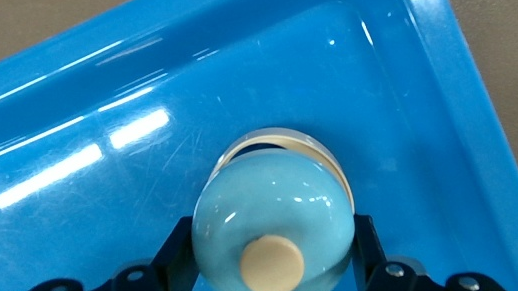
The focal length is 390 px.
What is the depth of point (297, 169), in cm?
12.9
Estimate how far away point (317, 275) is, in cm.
12.5
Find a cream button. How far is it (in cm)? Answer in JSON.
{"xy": [272, 262], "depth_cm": 11.7}
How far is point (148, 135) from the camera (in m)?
0.165
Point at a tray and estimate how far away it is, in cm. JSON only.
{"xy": [321, 32], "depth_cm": 16.0}
